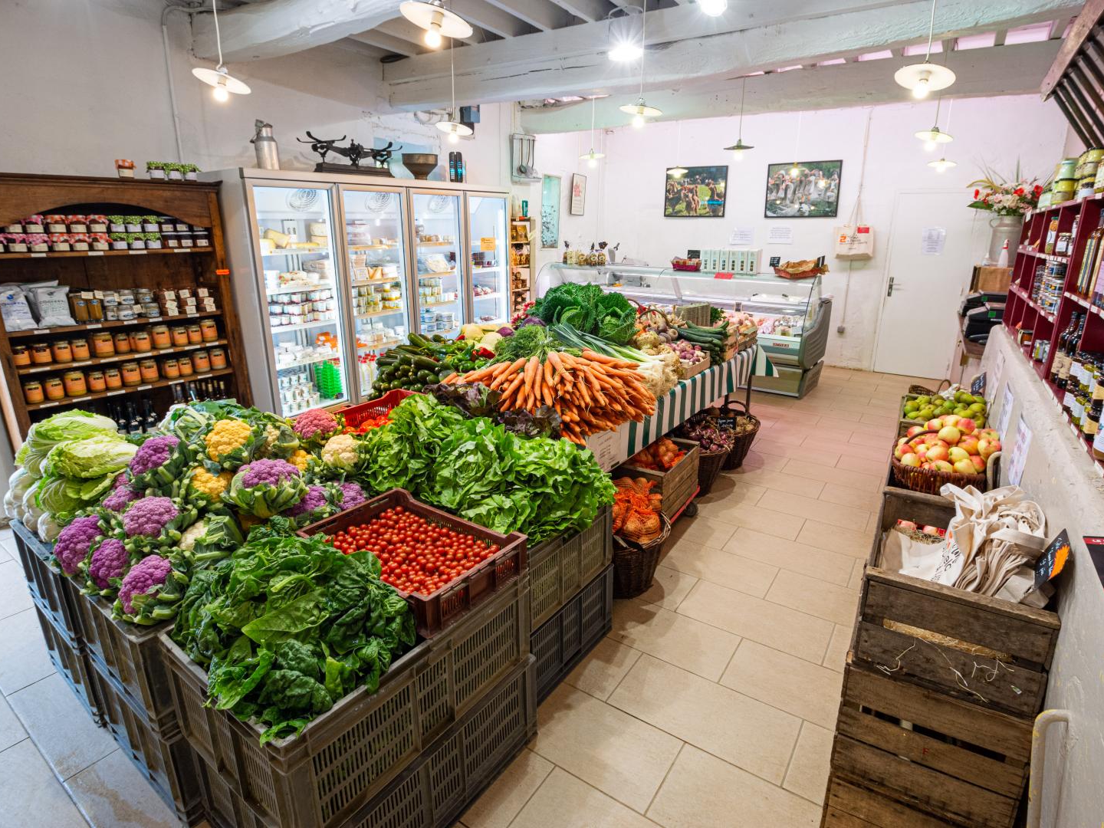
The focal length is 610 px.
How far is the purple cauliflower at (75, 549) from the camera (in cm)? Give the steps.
Edge pixels: (97, 515), (62, 571)
Real size: about 22.0 cm
Apparent size = sqrt((97 - 62)^2 + (571 - 515)^2) = 66 px
Distance = focal length * real size / apparent size = 610 * 22.0 / 66 = 203.3 cm
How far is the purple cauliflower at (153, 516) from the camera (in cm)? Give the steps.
Edge pixels: (122, 516), (177, 516)
Real size: about 17.8 cm
Apparent size = 177 - 122 = 55 px
Distance = focal length * real size / apparent size = 610 * 17.8 / 55 = 197.4 cm
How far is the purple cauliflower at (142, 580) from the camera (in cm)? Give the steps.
Edge pixels: (168, 559), (121, 606)
Real size: about 19.6 cm
Apparent size = sqrt((168 - 121)^2 + (606 - 559)^2) = 66 px
Distance = focal length * real size / apparent size = 610 * 19.6 / 66 = 181.2 cm
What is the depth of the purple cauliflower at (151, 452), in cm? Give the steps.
Edge pixels: (131, 472), (173, 435)
Real size: about 19.9 cm
Apparent size = sqrt((173 - 131)^2 + (472 - 435)^2) = 56 px
Distance = focal length * real size / apparent size = 610 * 19.9 / 56 = 216.8 cm
